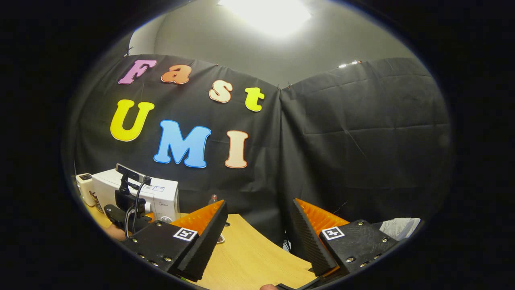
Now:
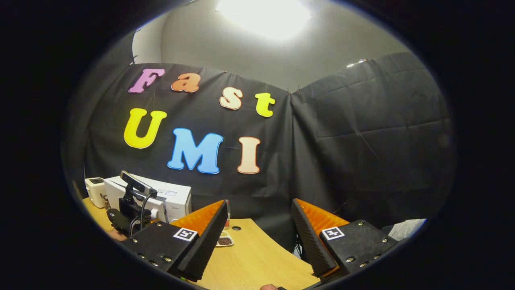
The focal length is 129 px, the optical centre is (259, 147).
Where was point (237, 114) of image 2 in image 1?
[226, 107]
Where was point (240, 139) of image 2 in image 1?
[228, 133]
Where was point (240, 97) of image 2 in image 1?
[230, 91]
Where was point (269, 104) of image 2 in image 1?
[259, 99]
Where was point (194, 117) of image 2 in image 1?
[182, 110]
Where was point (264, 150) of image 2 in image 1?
[251, 144]
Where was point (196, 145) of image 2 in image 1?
[183, 138]
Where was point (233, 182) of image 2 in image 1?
[220, 176]
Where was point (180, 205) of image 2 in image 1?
[168, 201]
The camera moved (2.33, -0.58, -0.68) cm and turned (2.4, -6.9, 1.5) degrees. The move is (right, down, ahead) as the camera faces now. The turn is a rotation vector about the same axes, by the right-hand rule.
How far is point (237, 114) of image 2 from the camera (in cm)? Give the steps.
Same point in image 1: (226, 107)
Lens distortion: too large to triangulate
Estimated depth ≈ 97.4 cm
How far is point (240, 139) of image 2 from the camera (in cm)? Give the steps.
Same point in image 1: (228, 133)
Lens distortion: small
Without the rotation = (228, 133) rotated by (-2.4, 6.9, -1.5) degrees = (244, 139)
Disparity in x = 244 - 240 = 4 px, too small to triangulate
Estimated depth ≈ 93.9 cm
